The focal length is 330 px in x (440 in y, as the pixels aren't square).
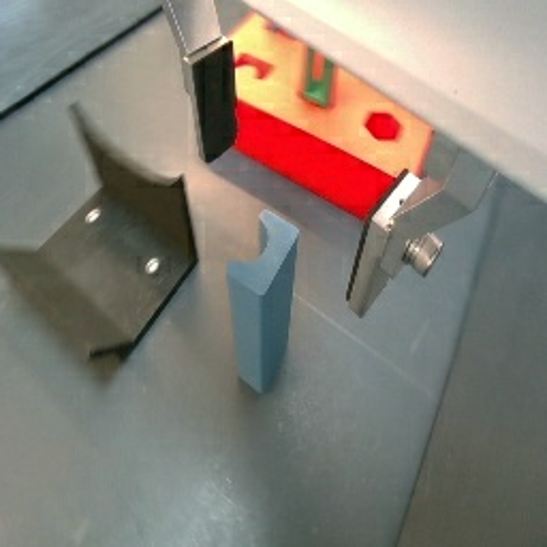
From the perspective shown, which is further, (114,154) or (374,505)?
(114,154)

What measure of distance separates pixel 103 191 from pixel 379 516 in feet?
1.01

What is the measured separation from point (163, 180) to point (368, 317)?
181 millimetres

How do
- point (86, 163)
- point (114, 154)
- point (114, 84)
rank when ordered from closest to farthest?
point (114, 154) → point (86, 163) → point (114, 84)

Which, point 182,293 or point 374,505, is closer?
point 374,505

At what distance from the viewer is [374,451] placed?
22.7 centimetres

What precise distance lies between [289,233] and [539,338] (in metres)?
0.17

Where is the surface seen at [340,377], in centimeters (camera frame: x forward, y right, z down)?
(25.0, 5.5, 5.8)

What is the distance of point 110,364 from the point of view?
0.25 meters

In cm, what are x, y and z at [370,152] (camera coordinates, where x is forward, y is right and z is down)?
(28.5, 8.9, -7.8)

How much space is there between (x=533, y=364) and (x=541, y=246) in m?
0.09

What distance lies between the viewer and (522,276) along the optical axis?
9.92 inches

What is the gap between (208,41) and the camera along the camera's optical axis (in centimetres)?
12.4

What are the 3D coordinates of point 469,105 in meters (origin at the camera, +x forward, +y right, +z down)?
(0.065, 0.040, -0.025)

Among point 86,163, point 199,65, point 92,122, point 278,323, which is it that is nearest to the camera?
point 199,65

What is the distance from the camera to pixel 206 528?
0.674 feet

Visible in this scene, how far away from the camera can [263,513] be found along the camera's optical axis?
21.0cm

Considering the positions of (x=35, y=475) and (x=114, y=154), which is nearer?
(x=35, y=475)

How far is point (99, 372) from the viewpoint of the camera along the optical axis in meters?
0.25

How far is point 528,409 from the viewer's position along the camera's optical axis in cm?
19.3

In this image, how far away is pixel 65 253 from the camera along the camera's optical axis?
0.949 ft

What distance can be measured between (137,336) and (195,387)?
5.5cm

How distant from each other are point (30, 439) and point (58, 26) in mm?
383
